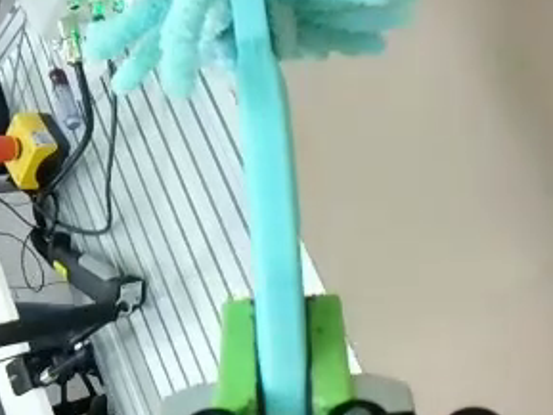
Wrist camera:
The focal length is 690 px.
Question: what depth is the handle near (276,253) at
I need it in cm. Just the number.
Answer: 12.2

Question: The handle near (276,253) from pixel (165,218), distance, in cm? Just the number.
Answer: 67.1

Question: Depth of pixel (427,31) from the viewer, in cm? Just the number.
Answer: 39.6

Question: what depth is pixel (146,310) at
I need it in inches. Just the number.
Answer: 32.1

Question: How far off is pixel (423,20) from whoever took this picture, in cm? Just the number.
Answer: 39.6

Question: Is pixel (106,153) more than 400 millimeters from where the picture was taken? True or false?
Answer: True.

